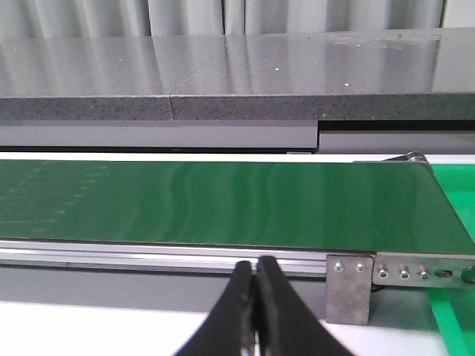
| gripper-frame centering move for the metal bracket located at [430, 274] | Right: 0.120 m and down: 0.084 m. |
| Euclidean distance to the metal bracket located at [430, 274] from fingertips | 0.196 m. |
